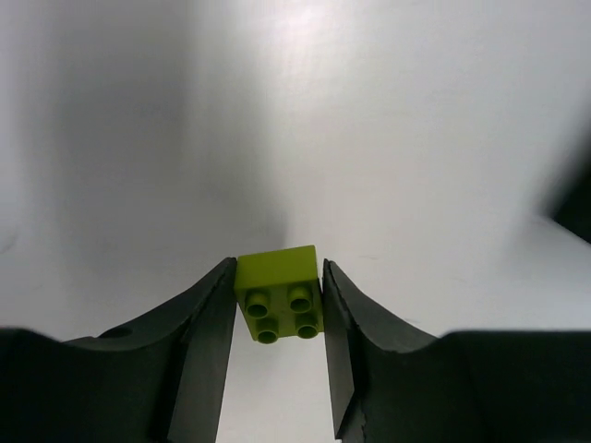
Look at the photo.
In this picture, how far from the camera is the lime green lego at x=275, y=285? 0.129 m
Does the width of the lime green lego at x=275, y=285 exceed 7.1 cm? nope
